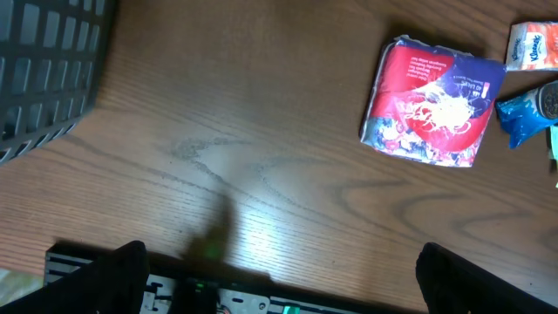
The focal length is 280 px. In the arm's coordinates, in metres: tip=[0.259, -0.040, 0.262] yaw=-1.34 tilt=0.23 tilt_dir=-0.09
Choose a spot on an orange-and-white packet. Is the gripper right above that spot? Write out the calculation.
Orange-and-white packet: at (534, 37)
Going straight down, the gripper lands at: (264, 133)
Error right in the picture ≈ 0.306 m
Error up in the picture ≈ 0.117 m
Picture right, in the arm's axes = (cos(yaw), sin(yaw)) = (cos(-1.34), sin(-1.34)) = (0.229, -0.973)
Picture up, in the arm's axes = (-sin(yaw), cos(yaw)) = (0.973, 0.229)
Move = error right · picture right + error up · picture up = 0.306 · (0.229, -0.973) + 0.117 · (0.973, 0.229) = (0.184, -0.271) m
New position = tip + move = (0.259, -0.040) + (0.184, -0.271) = (0.443, -0.311) m
Distance to move = √(0.184² + (-0.271)²) = 0.328 m
Lined up (within 0.02 m)? 0.328 ≥ 0.02, so no
